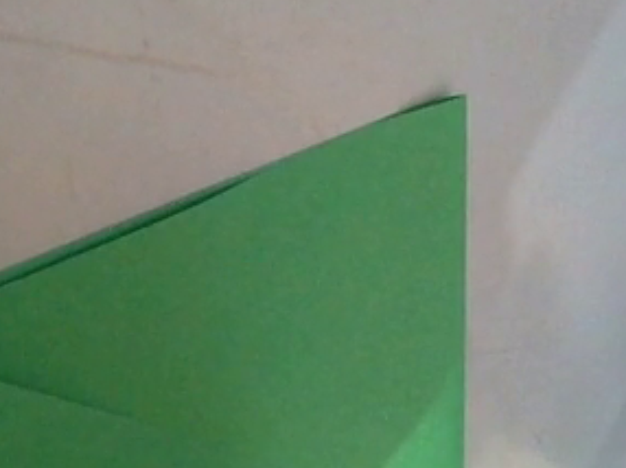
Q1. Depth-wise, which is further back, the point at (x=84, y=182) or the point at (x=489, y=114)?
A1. point at (x=489, y=114)

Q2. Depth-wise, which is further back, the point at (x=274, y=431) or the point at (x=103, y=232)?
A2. point at (x=274, y=431)

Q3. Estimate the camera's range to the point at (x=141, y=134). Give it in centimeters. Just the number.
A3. 6.5

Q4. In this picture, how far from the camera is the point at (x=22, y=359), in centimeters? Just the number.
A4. 6.1

